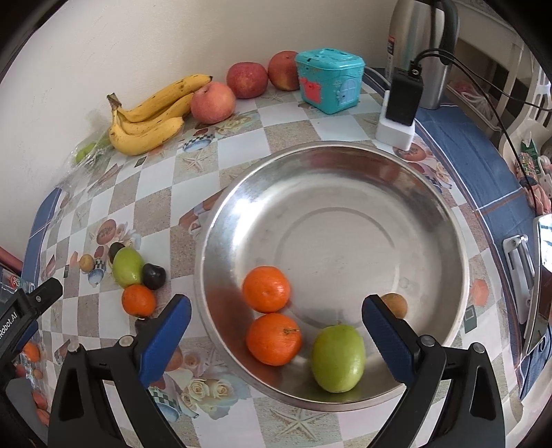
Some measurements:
**between the spot at [258, 384] and the spot at [312, 150] which is further from camera**
The spot at [312, 150], I'd say.

**the depth at the spot at [365, 91] (cm)?**
Depth: 29.1 cm.

**Which of the two, the spot at [323, 225] or the spot at [288, 323], is further from the camera?**
I think the spot at [323, 225].

**Please determine whether the spot at [268, 127] is closer to the camera than the spot at [404, 123]. Return a boolean.**
false

**How far is the spot at [258, 384] to the spot at [268, 127] (cm)?**
Around 29.6 cm, point to point.

**The spot at [323, 225] to the spot at [365, 91], how far (cm)?**
About 29.5 cm, straight-line.

